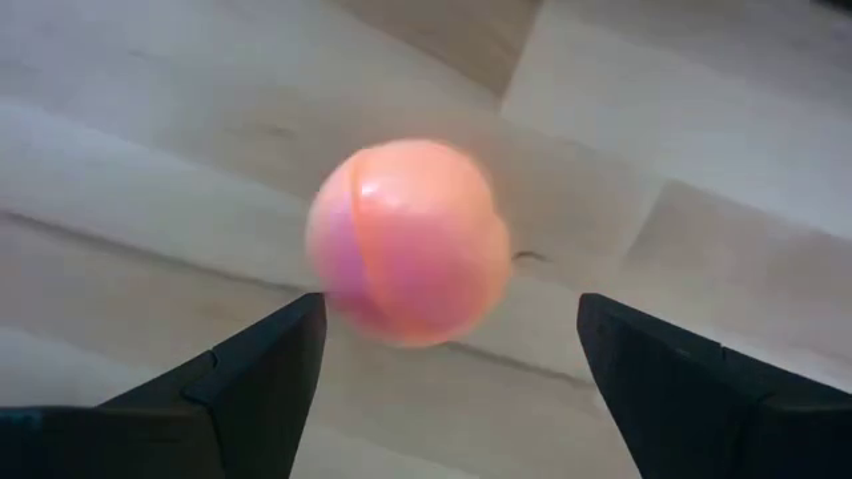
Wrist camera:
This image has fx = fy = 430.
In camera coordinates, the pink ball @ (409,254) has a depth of 5.1 inches.
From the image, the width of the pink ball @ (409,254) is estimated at 2.4 inches.
